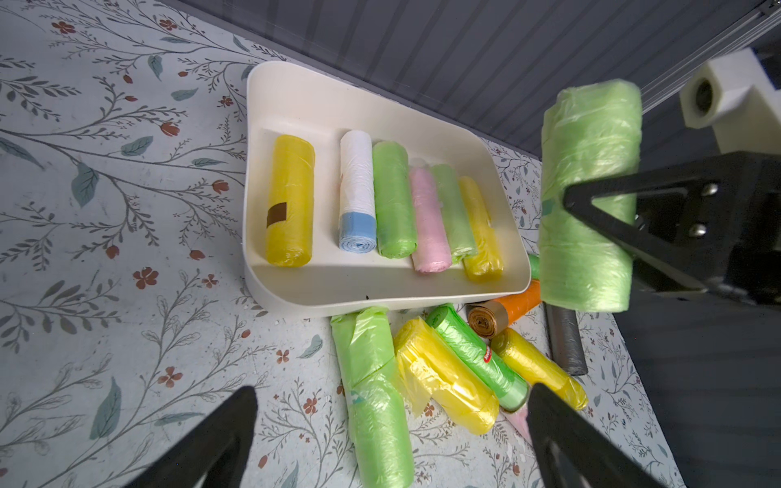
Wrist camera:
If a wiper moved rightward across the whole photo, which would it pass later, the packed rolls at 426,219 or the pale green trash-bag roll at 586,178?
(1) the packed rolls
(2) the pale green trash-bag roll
(2) the pale green trash-bag roll
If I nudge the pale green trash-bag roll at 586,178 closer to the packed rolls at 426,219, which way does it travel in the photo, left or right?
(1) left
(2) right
(1) left
